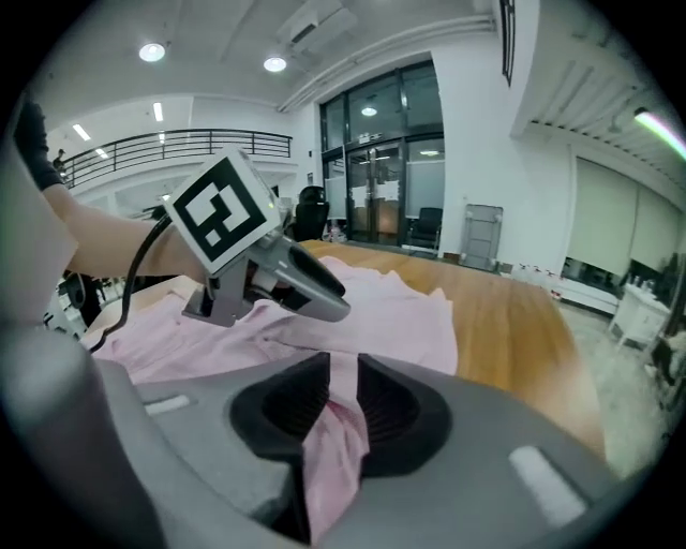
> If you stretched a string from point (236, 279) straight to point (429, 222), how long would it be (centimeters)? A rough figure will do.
353 centimeters
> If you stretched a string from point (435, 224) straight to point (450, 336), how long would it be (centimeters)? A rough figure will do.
335 centimeters
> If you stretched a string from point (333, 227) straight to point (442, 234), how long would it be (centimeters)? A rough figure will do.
302 centimeters
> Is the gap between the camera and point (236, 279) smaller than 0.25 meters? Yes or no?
Yes
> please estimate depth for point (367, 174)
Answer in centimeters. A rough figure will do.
372 centimeters
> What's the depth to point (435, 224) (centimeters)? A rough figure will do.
288 centimeters
